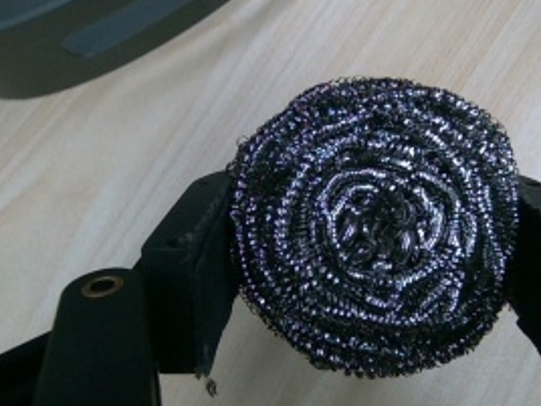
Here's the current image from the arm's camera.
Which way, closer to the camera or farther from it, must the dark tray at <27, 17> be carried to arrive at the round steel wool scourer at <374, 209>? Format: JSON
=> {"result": "closer"}
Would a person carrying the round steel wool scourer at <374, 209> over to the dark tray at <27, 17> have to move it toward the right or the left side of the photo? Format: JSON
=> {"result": "left"}
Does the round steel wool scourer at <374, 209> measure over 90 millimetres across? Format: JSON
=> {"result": false}
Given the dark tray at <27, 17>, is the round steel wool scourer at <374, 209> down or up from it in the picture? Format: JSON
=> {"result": "down"}
